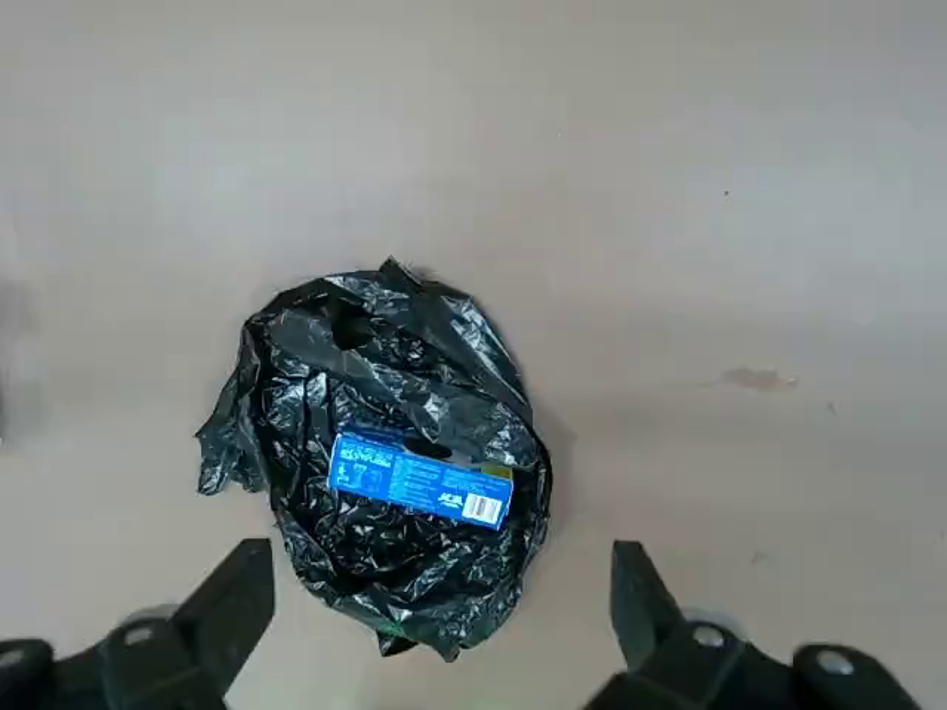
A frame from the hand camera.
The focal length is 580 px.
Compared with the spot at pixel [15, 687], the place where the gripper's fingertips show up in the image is higher.
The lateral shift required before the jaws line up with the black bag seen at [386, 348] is 8 centimeters left.
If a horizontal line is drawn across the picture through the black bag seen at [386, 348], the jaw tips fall below it.
